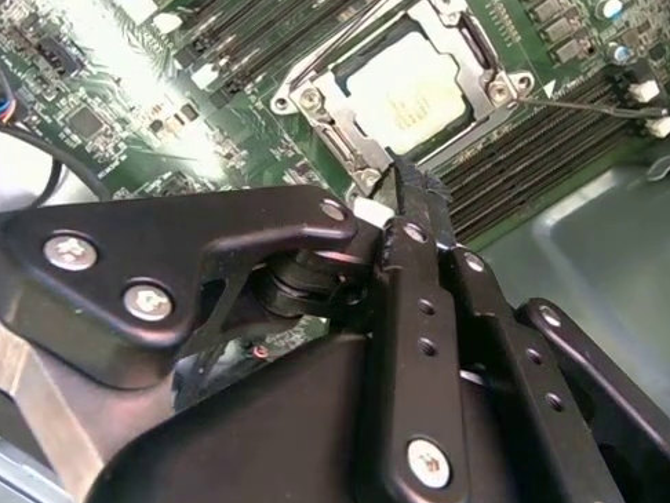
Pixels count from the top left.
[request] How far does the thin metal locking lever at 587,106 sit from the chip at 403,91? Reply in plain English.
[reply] Taking depth into account, the chip at 403,91 and the thin metal locking lever at 587,106 are 0.09 meters apart.
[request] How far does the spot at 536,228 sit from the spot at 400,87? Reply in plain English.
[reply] Taking depth into account, the spot at 400,87 and the spot at 536,228 are 0.10 meters apart.
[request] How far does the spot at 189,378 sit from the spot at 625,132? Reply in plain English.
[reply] Taking depth into account, the spot at 625,132 and the spot at 189,378 are 0.26 meters apart.
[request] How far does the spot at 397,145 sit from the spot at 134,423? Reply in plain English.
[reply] Taking depth into account, the spot at 134,423 and the spot at 397,145 are 0.19 meters apart.
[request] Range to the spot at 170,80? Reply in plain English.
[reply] The photo places the spot at 170,80 at a depth of 0.24 meters.
